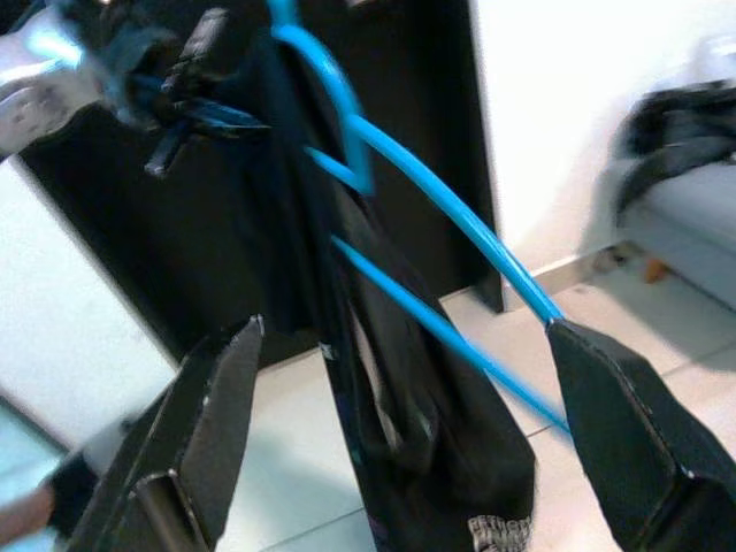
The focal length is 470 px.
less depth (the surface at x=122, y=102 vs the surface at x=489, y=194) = The surface at x=122, y=102
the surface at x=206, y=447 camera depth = 7.5 cm
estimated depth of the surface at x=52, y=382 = 98.1 cm
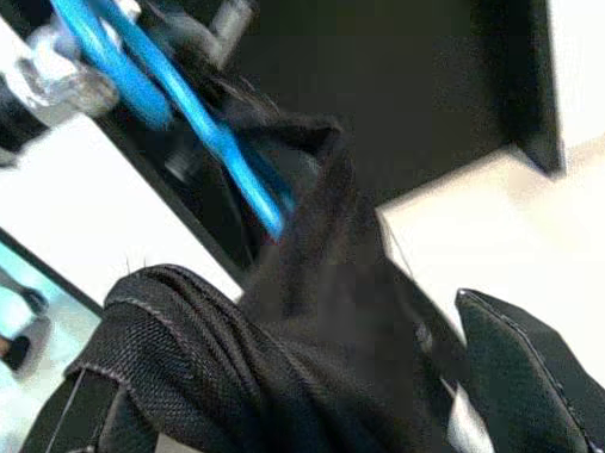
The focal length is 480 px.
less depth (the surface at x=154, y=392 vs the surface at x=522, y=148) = The surface at x=154, y=392
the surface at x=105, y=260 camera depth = 107.0 cm
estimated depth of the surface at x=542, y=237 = 102.5 cm
